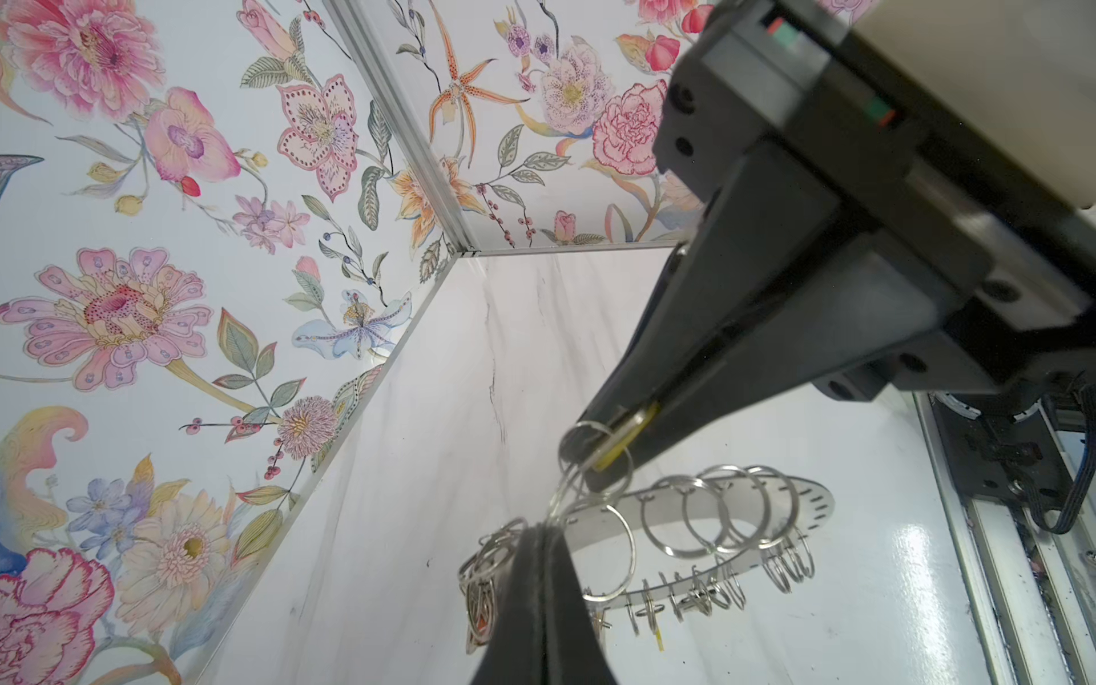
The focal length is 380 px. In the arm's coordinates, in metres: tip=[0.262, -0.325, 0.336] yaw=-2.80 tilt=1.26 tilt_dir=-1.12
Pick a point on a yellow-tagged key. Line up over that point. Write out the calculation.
Yellow-tagged key: at (631, 423)
Spot straight below the gripper: (661, 679)
Gap right in the image ≈ 0.029 m (as if seen from straight overhead; perspective puts the point's pixel left of the landing spot)
Gap up in the image ≈ 0.018 m
Image right, in the arm's axes = (cos(yaw), sin(yaw)) = (cos(-2.80), sin(-2.80)) = (-0.942, -0.335)
Image up, in the arm's axes = (-sin(yaw), cos(yaw)) = (0.335, -0.942)
Move = gap right * image right + gap up * image up = 0.029 * (-0.942, -0.335) + 0.018 * (0.335, -0.942) = (-0.021, -0.027) m
Target = tip + move = (0.262, -0.325) + (-0.021, -0.027) = (0.241, -0.352) m
Distance to move = sqrt((-0.021)^2 + (-0.027)^2) = 0.034 m
Lined up before the move (within 0.02 m)? 0.034 >= 0.02, so no
